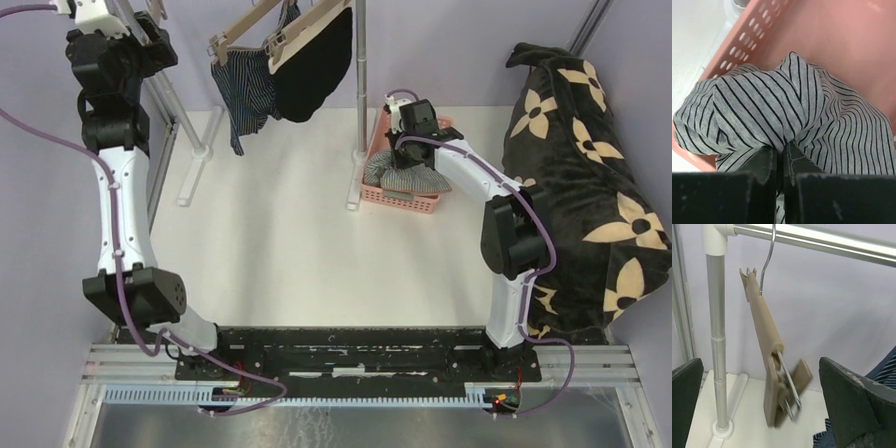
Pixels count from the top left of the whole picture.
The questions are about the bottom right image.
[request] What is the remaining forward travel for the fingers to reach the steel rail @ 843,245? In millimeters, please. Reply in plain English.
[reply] The gripper's remaining advance to be level with the steel rail @ 843,245 is 103 millimeters.
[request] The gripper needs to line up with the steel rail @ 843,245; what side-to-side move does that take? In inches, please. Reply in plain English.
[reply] To line the gripper up with the steel rail @ 843,245, it needs to move 3.0 inches to the right.
